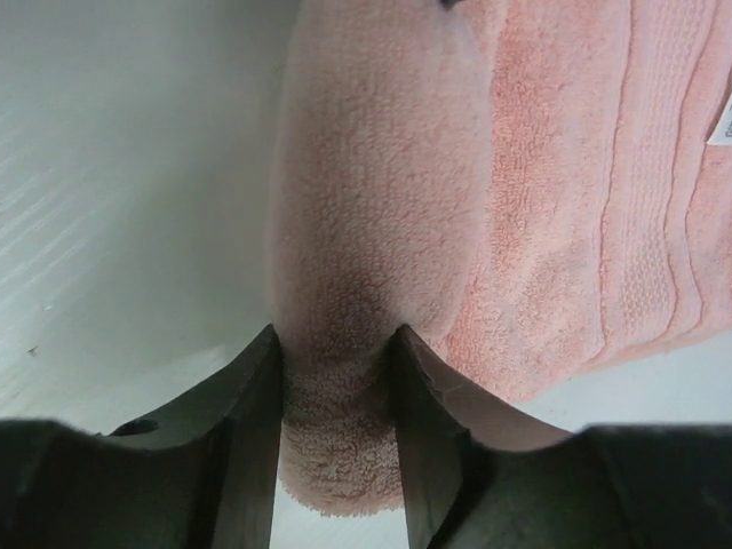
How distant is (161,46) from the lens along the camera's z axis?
11.6 centimetres

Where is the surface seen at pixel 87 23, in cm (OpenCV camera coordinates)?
(-6.2, -5.6, 10.7)

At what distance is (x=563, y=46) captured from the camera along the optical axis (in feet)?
0.55

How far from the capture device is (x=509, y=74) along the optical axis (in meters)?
0.16

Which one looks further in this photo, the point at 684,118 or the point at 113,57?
the point at 684,118

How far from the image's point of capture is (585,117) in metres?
0.18

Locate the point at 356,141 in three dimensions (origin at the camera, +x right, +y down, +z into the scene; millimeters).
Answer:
(-2, -32, 118)

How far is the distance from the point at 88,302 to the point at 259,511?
70 mm

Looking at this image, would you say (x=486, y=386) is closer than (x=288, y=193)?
No

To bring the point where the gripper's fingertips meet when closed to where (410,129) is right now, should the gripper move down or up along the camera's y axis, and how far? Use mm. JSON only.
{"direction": "up", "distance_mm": 53}

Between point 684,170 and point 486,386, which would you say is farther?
point 684,170

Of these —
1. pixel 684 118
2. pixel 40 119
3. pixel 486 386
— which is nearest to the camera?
pixel 40 119

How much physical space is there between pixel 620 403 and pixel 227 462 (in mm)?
275

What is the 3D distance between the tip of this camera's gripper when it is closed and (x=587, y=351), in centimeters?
12.4

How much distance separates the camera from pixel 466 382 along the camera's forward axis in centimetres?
9.9

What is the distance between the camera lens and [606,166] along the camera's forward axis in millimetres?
196

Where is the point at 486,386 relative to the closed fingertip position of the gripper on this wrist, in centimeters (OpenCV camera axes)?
(5.4, 2.4, 3.8)

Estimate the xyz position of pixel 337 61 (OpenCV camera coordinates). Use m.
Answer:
(-0.007, -0.049, 0.114)

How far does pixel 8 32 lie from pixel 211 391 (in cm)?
8.7

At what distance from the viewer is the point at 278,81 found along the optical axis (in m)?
0.13

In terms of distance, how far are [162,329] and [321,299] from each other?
49mm

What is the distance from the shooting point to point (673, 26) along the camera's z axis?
19.0cm

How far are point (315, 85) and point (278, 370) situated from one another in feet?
0.23

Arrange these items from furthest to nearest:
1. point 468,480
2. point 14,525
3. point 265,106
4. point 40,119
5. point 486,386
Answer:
point 486,386, point 265,106, point 40,119, point 468,480, point 14,525

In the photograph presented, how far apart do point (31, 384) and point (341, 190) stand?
3.73 inches

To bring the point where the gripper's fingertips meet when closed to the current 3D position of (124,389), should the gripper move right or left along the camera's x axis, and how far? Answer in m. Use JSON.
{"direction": "left", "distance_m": 0.060}

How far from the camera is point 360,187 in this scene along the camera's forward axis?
120 millimetres
